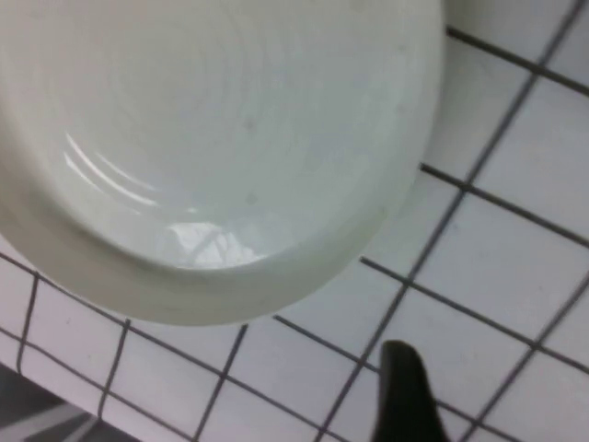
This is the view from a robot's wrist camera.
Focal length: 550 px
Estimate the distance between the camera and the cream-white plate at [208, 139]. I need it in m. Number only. 0.236
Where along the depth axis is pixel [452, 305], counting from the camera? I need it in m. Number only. 0.244
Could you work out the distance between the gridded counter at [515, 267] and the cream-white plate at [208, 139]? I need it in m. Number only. 0.138
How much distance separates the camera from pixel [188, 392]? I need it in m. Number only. 0.316
